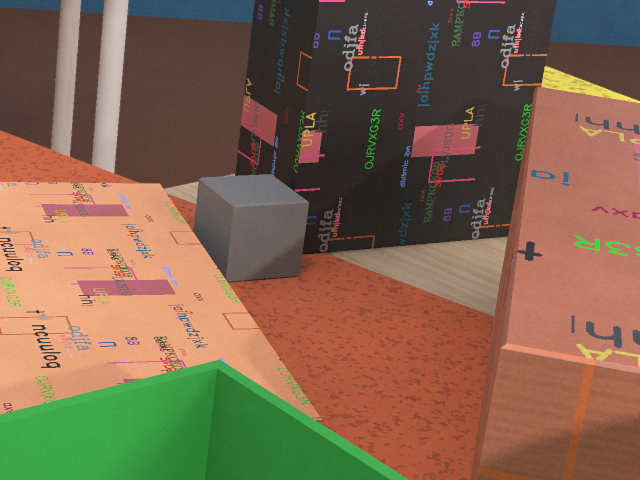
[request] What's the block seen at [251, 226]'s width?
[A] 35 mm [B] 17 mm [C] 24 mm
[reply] A
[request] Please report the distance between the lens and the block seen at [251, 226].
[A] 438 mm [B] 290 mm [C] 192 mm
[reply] A
